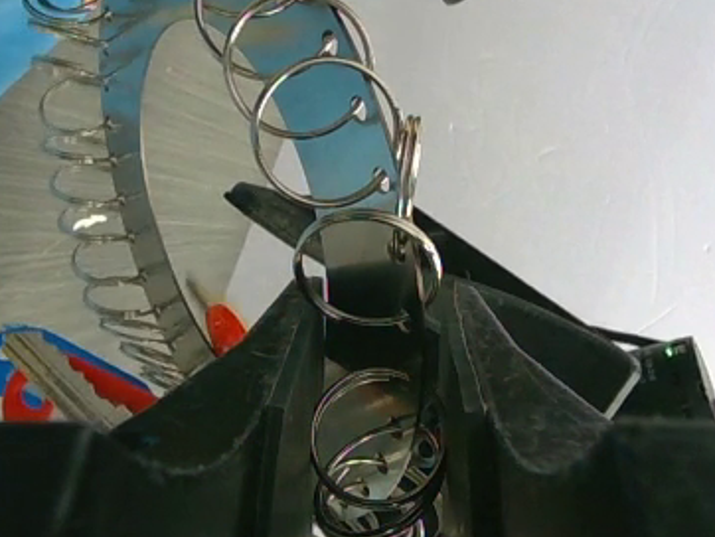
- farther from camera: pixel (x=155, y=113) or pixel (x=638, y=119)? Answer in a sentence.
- Seen from the camera, of pixel (x=155, y=113) and pixel (x=638, y=119) the further one is pixel (x=638, y=119).
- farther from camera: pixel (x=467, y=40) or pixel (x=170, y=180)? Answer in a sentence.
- Seen from the camera, of pixel (x=467, y=40) and pixel (x=170, y=180) the further one is pixel (x=467, y=40).
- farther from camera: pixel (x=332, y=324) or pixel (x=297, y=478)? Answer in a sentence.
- Seen from the camera, of pixel (x=332, y=324) and pixel (x=297, y=478) the further one is pixel (x=332, y=324).
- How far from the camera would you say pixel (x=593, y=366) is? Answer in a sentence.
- Pixel (x=593, y=366) sits 21.8 cm from the camera.
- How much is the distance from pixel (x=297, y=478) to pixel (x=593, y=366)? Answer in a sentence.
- distance from pixel (x=297, y=478) to pixel (x=593, y=366) is roughly 13.3 cm
